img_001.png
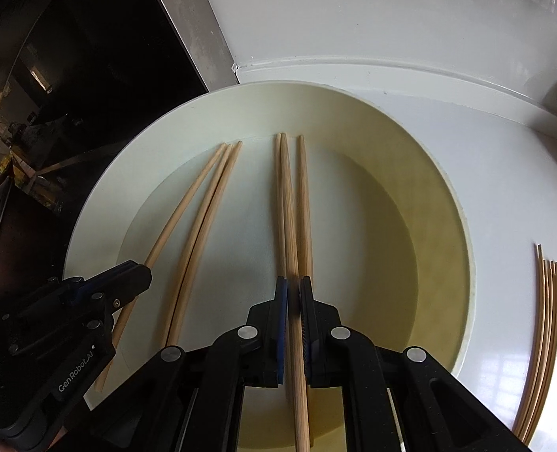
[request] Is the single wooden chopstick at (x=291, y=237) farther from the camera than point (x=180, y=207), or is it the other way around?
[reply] Point (x=180, y=207)
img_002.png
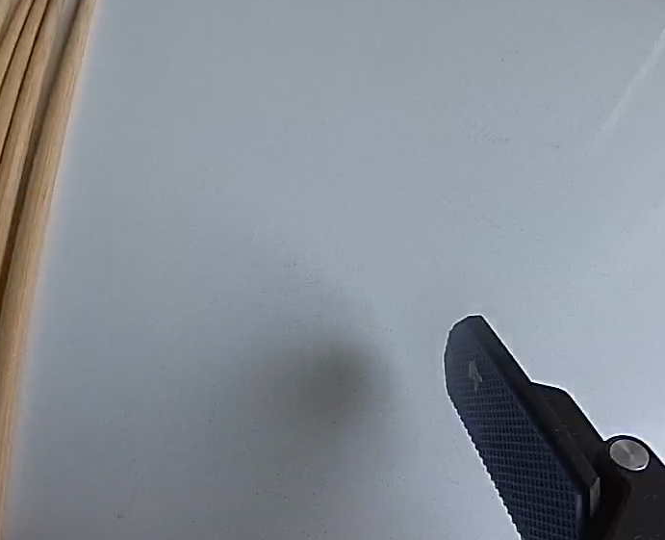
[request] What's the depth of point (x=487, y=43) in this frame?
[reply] Roughly 7.4 inches
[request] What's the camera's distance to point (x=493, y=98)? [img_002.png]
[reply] Roughly 7.0 inches
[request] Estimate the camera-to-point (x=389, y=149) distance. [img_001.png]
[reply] Roughly 5.5 inches
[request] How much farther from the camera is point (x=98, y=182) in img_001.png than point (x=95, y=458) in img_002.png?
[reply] 2.3 inches
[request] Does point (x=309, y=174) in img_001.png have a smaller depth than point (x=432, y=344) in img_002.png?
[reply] No
